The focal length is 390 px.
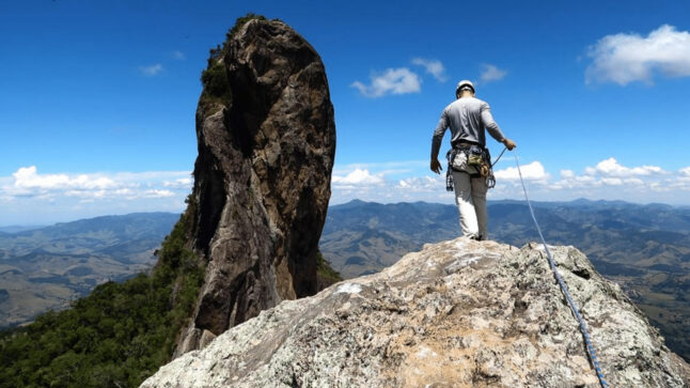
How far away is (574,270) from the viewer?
235 inches

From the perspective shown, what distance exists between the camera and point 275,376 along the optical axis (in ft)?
18.6

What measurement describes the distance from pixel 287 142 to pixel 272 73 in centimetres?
561

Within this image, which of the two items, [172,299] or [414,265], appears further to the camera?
[172,299]

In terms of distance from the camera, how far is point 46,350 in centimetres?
3109

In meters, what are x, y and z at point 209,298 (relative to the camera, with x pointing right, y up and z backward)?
(-8.69, -6.70, -25.23)

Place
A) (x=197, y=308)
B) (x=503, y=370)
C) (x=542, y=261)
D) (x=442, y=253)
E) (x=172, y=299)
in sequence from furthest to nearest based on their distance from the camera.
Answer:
1. (x=172, y=299)
2. (x=197, y=308)
3. (x=442, y=253)
4. (x=542, y=261)
5. (x=503, y=370)

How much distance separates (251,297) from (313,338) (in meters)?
22.5

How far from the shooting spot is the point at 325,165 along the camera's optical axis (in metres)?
35.9

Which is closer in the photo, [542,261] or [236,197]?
[542,261]

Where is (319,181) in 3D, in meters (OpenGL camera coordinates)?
(-2.32, 1.21, -35.74)

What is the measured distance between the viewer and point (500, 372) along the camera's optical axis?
15.2 feet

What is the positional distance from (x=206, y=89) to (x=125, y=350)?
2209cm

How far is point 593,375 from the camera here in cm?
441

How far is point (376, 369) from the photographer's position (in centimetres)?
511

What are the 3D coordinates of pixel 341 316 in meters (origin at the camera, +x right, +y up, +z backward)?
(-0.06, -1.87, -5.97)

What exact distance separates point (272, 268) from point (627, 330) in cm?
2759

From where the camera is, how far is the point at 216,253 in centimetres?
2618

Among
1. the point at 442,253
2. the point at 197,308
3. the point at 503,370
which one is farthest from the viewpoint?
the point at 197,308

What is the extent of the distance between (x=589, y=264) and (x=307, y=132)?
28.8 metres

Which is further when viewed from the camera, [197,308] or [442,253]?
[197,308]

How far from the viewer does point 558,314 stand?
16.8ft

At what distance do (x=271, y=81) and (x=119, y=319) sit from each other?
75.4ft
